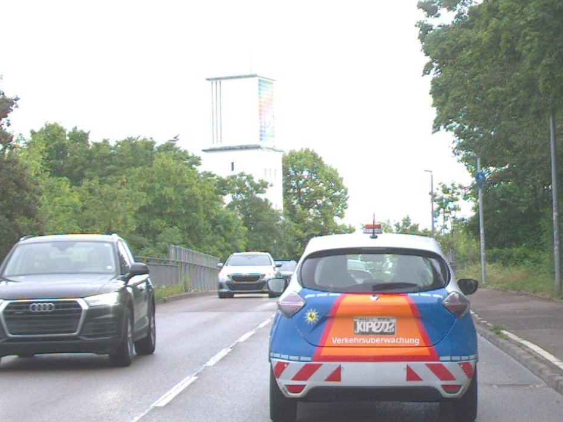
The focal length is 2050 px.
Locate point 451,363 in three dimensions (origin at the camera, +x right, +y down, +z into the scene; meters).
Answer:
(1.30, 1.16, 15.62)

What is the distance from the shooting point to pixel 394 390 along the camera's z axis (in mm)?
15609

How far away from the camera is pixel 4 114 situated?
42234 millimetres

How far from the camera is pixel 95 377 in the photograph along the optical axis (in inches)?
889

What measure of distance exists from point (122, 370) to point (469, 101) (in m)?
38.0

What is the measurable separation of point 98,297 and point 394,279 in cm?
1000

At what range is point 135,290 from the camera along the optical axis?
2538 cm

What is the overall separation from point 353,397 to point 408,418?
0.45m

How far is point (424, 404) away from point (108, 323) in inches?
393

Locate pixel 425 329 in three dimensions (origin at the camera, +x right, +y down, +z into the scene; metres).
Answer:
(1.11, 0.90, 15.71)

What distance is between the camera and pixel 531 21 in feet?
110

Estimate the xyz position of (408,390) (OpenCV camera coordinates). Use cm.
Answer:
(97, 137, 1562)

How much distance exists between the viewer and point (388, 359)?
15577mm

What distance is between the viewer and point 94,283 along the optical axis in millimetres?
25418

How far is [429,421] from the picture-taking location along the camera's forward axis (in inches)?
653

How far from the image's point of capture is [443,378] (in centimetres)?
1559

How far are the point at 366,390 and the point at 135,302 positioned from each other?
10025 mm
